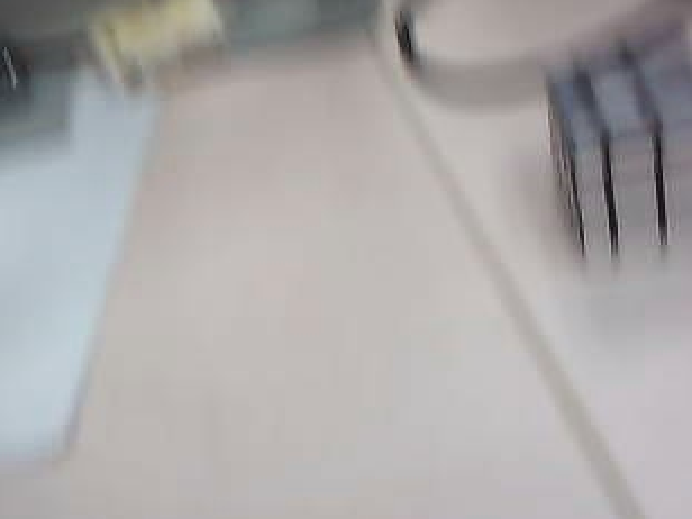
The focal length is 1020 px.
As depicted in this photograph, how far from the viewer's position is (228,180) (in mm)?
547

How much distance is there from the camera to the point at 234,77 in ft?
2.043

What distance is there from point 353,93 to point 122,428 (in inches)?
9.62

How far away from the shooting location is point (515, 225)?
18.73 inches

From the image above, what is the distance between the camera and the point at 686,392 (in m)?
0.394

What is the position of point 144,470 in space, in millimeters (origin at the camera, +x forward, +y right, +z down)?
(415, -82, 87)

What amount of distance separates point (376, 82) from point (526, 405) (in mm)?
245

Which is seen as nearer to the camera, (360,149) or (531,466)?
(531,466)

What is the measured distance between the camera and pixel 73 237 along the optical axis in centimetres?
53.9

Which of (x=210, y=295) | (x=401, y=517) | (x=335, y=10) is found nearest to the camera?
(x=401, y=517)

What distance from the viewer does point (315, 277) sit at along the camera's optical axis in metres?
0.478

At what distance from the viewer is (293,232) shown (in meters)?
0.505

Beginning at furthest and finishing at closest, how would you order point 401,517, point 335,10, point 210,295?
point 335,10 → point 210,295 → point 401,517

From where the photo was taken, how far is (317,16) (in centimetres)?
64.4

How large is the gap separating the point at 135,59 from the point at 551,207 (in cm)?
28.2

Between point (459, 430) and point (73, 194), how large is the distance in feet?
0.918

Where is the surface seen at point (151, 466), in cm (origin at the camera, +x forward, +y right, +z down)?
(41.6, -8.0, 8.5)

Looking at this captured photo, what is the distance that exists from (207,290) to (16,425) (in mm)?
108

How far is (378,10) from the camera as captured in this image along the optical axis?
64.1 centimetres

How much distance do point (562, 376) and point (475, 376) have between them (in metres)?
0.033

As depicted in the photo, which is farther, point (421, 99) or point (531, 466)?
point (421, 99)

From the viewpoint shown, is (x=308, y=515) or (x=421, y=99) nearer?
(x=308, y=515)

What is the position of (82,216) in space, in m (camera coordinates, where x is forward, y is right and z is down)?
(0.551, -0.145, -0.023)
